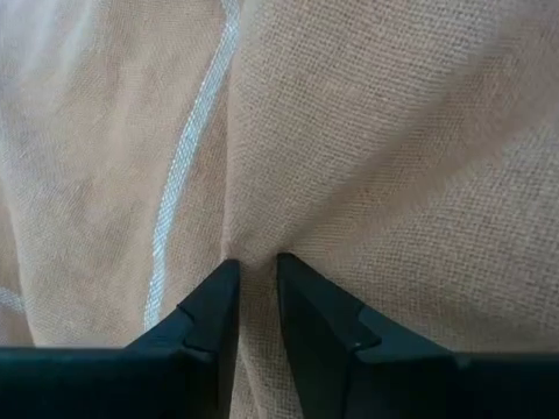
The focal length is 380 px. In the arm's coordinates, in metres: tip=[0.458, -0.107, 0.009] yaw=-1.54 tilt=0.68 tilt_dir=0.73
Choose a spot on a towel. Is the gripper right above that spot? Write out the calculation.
Towel: at (250, 251)
Where the gripper would land: (260, 278)
Offset right in the image ≈ 0.000 m
Offset up in the image ≈ 0.007 m
Image right, in the arm's axes = (cos(yaw), sin(yaw)) = (cos(-1.54), sin(-1.54)) = (0.031, -1.000)
Image up, in the arm's axes = (-sin(yaw), cos(yaw)) = (1.000, 0.031)
Move = offset right × image right + offset up × image up = 0.000 × (0.031, -1.000) + 0.007 × (1.000, 0.031) = (0.007, 0.000) m
Target = tip + move = (0.458, -0.107) + (0.007, 0.000) = (0.465, -0.107) m
Distance to move = √(0.007² + 0.000²) = 0.007 m
Lined up (within 0.02 m)? 0.007 < 0.02, so yes
